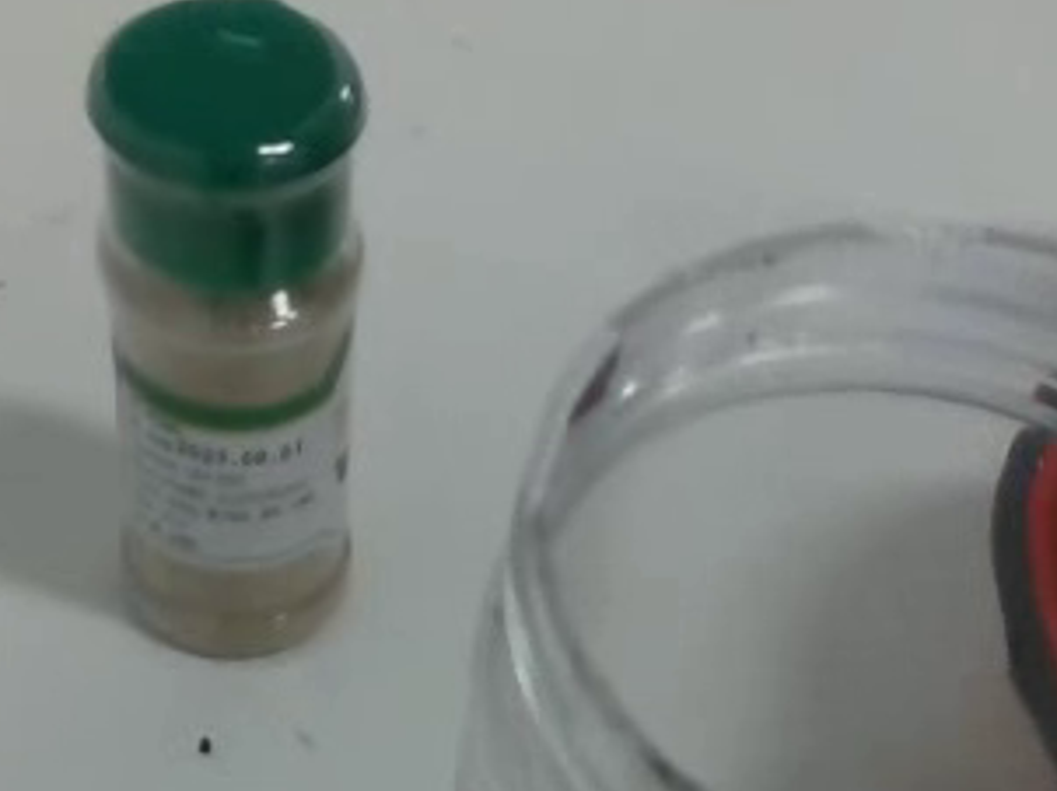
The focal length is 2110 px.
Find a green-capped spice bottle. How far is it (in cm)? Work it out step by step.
Location: (229, 320)
Edge pixels: (113, 325), (355, 325)
Apparent span = 355 - 113 = 242 px
Real span: about 3.4 cm
Distance from the camera = focal length * real span / apparent span = 2110 * 3.4 / 242 = 29.6 cm
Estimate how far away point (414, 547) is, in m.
0.365
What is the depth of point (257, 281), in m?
0.287
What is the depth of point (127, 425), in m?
0.319
